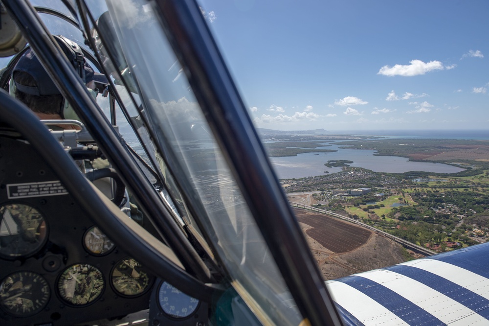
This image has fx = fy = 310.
The distance between the lens and the blue cap at pixel 44,77 is 82 centimeters.
